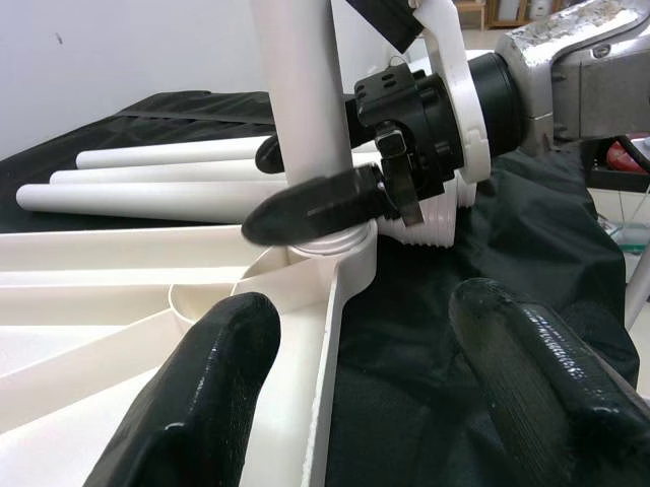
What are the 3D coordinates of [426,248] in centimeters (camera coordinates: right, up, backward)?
(6.5, -0.4, -28.0)

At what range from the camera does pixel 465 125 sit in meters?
0.17

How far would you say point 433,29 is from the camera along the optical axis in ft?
0.54

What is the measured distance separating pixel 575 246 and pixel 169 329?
0.25 metres

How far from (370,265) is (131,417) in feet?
0.65

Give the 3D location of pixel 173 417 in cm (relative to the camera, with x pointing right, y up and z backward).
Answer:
(-2.2, -2.5, -5.9)

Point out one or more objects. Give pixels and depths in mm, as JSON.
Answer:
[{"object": "round socket", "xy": [316, 255], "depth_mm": 233}]

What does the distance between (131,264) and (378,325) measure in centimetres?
15.7

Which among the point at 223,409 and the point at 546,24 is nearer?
the point at 223,409

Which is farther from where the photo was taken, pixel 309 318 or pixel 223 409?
pixel 309 318

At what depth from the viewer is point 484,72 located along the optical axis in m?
0.18

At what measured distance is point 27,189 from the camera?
0.41m

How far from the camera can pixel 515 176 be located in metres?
0.35

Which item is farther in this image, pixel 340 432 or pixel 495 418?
pixel 340 432

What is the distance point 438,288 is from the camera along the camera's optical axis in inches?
9.71

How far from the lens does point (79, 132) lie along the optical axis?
1.971ft

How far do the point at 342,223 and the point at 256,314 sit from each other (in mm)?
116

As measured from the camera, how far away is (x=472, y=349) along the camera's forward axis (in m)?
0.09
